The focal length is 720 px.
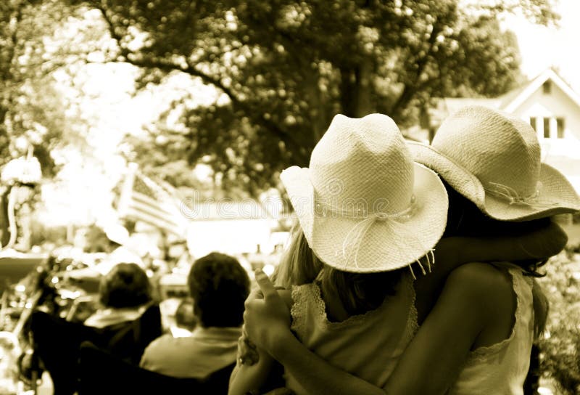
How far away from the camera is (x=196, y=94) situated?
11445 mm

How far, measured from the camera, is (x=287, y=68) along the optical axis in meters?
9.19

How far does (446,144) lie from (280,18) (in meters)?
5.13

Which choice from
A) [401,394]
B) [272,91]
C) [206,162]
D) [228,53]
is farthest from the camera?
[206,162]

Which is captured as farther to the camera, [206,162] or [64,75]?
[206,162]

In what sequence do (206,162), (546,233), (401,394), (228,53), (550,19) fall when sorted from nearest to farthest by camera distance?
1. (401,394)
2. (546,233)
3. (550,19)
4. (228,53)
5. (206,162)

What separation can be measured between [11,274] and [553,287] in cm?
436

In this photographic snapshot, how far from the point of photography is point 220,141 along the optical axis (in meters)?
13.6

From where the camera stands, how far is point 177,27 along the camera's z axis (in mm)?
6855

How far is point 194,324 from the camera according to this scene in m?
4.87

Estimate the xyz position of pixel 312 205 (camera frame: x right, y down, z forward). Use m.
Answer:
(0.05, 0.02, 1.62)

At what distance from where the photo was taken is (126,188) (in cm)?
1238

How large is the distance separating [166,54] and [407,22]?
2.95m

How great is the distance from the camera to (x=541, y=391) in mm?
4016

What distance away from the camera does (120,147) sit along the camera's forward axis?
1627cm

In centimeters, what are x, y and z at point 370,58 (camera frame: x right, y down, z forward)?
(84, -145, 752)

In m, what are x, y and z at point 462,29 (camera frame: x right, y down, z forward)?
(1.89, -1.84, 7.91)

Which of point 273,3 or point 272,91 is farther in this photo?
point 272,91

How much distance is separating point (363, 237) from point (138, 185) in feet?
37.0

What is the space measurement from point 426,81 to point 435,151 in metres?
7.93

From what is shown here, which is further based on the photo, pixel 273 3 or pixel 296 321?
pixel 273 3

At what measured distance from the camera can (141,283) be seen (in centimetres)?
410

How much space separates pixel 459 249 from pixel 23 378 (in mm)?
4165
